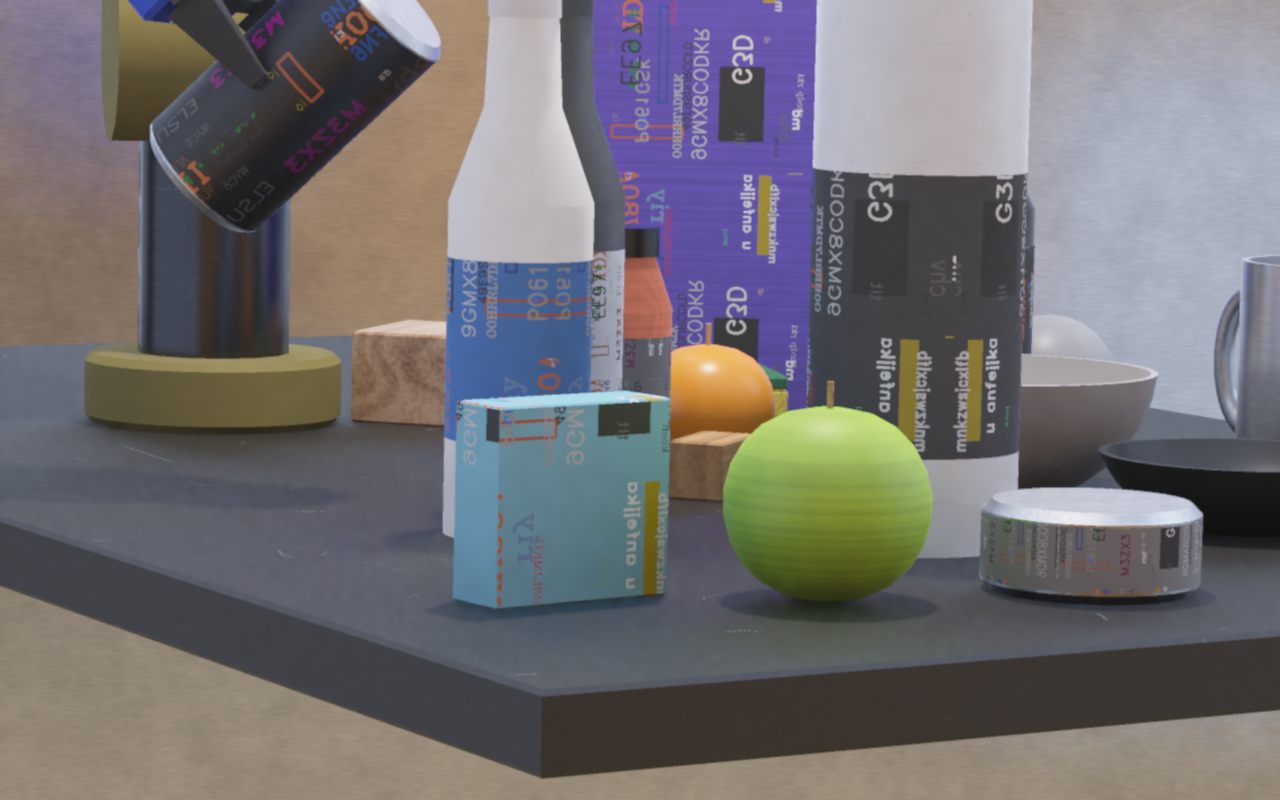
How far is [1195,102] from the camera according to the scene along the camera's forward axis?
4.502 m

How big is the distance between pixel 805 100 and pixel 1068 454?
337 millimetres

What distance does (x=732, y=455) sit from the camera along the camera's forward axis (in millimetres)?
1919

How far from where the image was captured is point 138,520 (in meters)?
1.811

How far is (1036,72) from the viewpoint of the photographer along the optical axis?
446.6 centimetres

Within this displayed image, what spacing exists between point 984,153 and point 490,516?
0.284 meters

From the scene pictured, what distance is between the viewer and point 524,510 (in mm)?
1593

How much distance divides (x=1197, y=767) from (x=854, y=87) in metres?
2.929

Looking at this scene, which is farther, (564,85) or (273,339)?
(273,339)

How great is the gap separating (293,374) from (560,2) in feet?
1.382

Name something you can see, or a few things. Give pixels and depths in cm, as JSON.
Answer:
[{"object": "mug", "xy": [1255, 352], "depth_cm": 194.4}, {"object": "can", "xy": [294, 107], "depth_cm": 186.6}]

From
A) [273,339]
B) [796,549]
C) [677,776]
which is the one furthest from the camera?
[677,776]

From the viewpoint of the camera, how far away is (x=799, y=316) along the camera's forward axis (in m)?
2.191

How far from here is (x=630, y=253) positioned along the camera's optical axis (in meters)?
1.916

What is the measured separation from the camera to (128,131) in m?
2.142

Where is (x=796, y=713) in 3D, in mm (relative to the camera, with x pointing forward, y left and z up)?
(1475, -53, -107)

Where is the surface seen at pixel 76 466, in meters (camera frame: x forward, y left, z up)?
(1.989, 0.259, -0.031)

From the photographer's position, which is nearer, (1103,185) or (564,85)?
(564,85)
